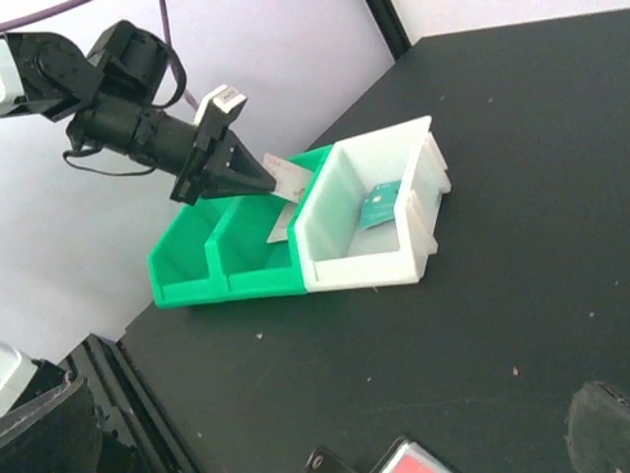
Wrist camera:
What's the z-distance of the spot at 214,95 from the camera?
0.55 metres

Which has the lower depth value, the spot at 91,266 or the spot at 139,80?
The spot at 139,80

Determine the additional camera distance of the spot at 264,10 over the spot at 558,25.
0.11 metres

What distance is the spot at 593,257 from the camera at?
0.39 metres

From this vantage point, how far off is the spot at 444,320?
0.42 metres

What distance is there between the spot at 444,320 and the spot at 91,266?
0.52 metres

